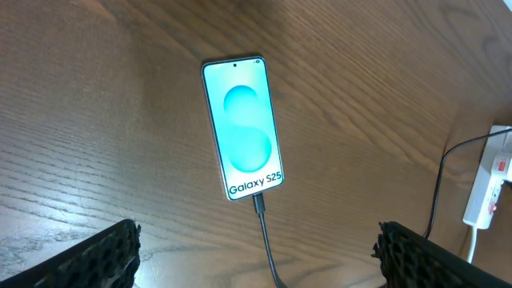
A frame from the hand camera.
### In the wrist camera image, does the phone need to be moved right or left to be at the white adapter?
right

### Starting from the white adapter, which way in the image do you go to reach the phone: up or down?
up

### To get to the white adapter, which way along the depth axis does the phone move, closer to the camera or farther from it?
farther

